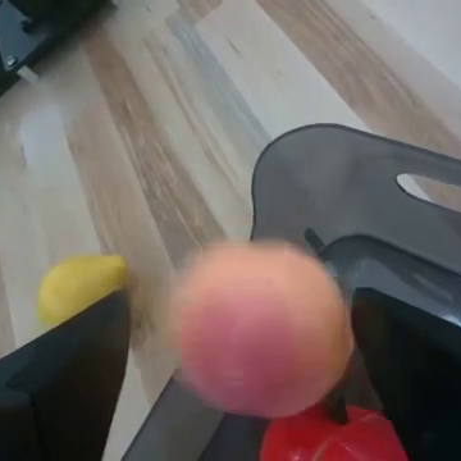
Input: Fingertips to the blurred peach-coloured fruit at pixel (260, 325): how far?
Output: I'd put it at 2.9 centimeters.
